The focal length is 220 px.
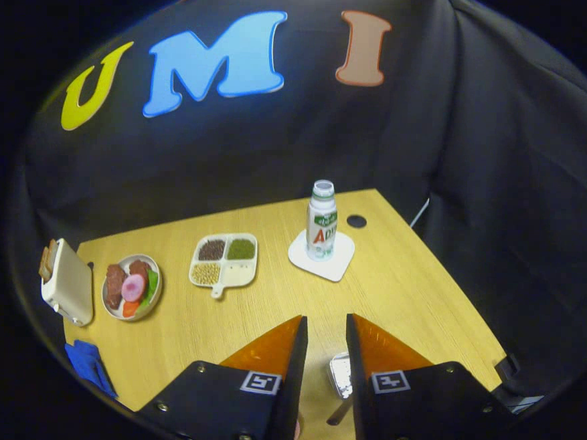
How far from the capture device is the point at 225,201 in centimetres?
62.0

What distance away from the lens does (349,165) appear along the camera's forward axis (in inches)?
24.96

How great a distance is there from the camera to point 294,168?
600mm

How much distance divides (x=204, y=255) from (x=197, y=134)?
0.331 meters

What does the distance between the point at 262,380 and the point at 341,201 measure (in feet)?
2.123

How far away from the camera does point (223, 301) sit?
1.278 ft

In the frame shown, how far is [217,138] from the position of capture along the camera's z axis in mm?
486

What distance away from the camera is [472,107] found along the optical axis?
426mm

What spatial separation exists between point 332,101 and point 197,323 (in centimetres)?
64.5

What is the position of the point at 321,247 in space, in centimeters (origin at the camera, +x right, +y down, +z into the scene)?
(5.6, 6.3, 44.0)

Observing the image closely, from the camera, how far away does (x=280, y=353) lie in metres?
0.091

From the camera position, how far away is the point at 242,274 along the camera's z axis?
1.430ft

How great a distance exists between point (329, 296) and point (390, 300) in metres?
0.123

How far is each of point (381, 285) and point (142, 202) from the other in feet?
2.248

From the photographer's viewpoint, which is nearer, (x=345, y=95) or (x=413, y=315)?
(x=413, y=315)

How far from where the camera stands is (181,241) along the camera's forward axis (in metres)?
0.533

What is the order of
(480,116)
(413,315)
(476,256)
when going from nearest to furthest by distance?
(413,315) → (480,116) → (476,256)

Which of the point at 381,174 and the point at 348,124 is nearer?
the point at 348,124

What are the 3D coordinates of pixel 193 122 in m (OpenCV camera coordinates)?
(-0.250, -0.268, 0.442)

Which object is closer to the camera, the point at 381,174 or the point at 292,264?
the point at 292,264

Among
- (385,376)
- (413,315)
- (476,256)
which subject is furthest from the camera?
(476,256)

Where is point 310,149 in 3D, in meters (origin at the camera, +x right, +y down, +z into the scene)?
(0.041, -0.221, 0.569)

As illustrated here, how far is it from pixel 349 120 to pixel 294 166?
21.1 centimetres
